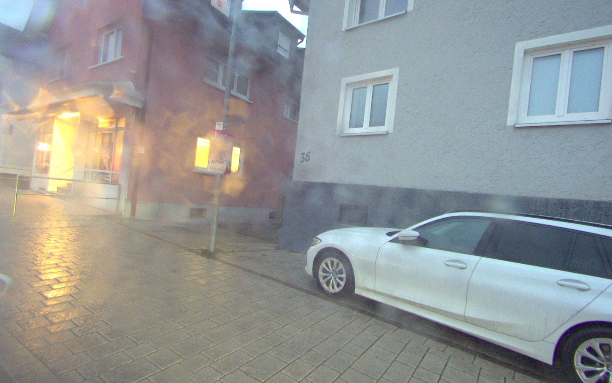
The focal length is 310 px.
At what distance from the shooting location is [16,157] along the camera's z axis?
17.1m

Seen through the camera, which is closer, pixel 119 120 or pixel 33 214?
pixel 33 214

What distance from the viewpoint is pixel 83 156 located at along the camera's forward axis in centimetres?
1120

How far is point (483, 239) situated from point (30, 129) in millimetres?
22716

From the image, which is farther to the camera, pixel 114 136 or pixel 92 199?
pixel 114 136

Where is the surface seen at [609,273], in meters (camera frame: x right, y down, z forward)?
(2.55, 0.59, 2.66)

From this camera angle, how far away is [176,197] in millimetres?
10970

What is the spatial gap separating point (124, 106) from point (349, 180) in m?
7.63

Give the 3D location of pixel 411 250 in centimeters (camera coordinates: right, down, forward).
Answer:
(123, 58, 372)

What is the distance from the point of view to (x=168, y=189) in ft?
35.1

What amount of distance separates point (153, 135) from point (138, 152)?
0.78m

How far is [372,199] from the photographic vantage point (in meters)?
6.43

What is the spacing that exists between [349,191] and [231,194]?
740 cm

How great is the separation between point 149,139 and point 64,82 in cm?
639

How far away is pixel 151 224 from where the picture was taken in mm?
10138

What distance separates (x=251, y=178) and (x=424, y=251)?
11.0m

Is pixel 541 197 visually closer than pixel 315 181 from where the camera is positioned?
Yes

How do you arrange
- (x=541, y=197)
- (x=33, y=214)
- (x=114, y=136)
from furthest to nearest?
(x=114, y=136) → (x=33, y=214) → (x=541, y=197)

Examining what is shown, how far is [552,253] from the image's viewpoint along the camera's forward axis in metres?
2.91

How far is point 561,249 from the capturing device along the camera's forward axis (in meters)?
2.95

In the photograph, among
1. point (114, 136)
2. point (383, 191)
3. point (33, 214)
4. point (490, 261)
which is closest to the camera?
point (490, 261)

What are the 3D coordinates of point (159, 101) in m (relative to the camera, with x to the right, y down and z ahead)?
(-4.78, -3.05, 10.16)

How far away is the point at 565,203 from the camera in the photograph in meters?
4.46
